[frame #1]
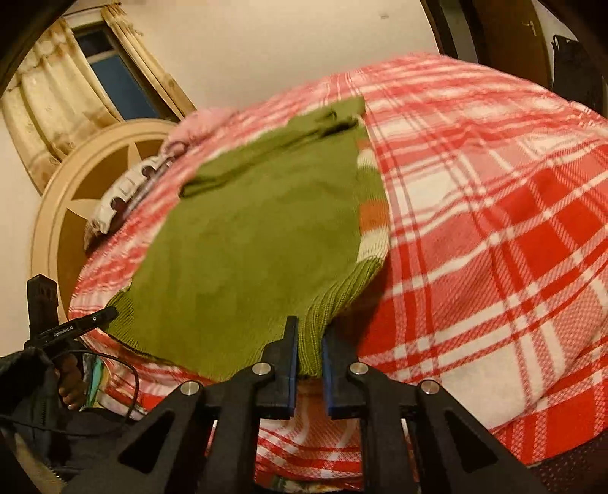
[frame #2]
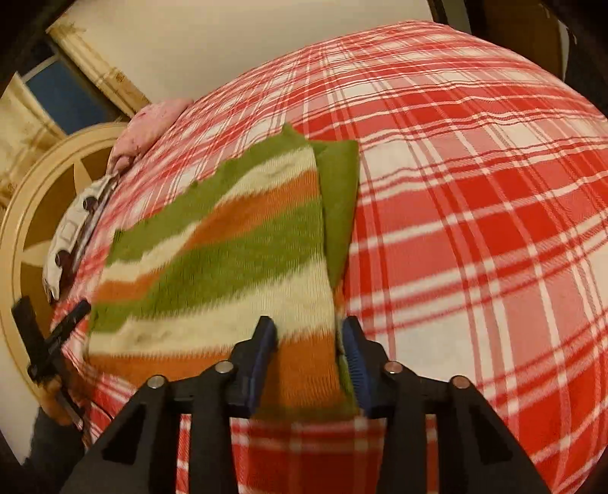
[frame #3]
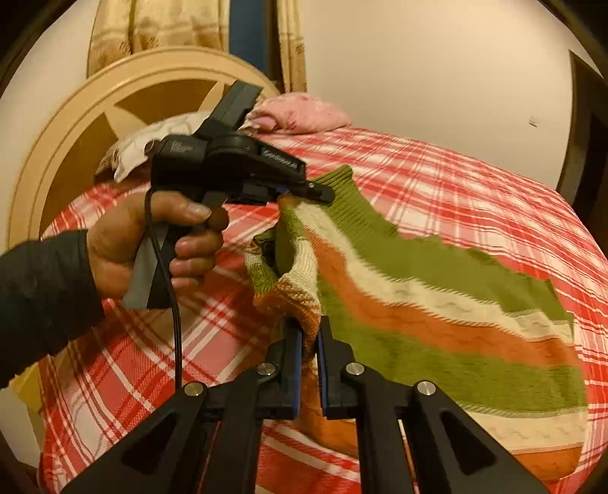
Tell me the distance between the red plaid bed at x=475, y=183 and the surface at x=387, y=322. 0.635 m
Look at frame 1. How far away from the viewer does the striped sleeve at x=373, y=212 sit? 0.173 m
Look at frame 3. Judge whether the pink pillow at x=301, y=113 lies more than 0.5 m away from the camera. Yes
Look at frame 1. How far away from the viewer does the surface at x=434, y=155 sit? 0.181 m
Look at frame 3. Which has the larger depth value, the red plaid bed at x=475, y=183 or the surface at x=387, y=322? The red plaid bed at x=475, y=183
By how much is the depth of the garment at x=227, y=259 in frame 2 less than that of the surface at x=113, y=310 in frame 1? 0.068 m
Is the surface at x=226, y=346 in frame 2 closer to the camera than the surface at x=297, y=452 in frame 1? No
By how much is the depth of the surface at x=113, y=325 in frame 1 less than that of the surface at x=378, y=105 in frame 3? 1.218 m
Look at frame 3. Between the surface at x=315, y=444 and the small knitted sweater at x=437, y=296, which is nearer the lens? The surface at x=315, y=444
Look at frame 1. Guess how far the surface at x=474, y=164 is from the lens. 0.145 m
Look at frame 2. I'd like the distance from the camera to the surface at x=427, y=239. 0.135 m
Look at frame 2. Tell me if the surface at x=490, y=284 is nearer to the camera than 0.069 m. No
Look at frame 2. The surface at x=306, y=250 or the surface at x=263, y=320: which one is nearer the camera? The surface at x=263, y=320
